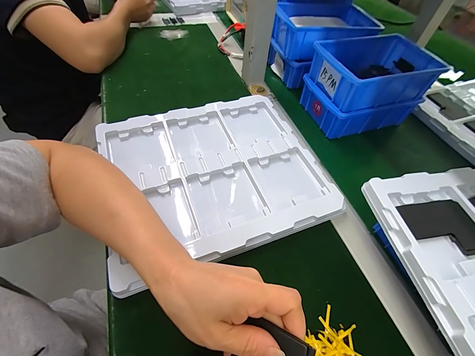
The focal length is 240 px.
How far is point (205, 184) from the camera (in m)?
0.362
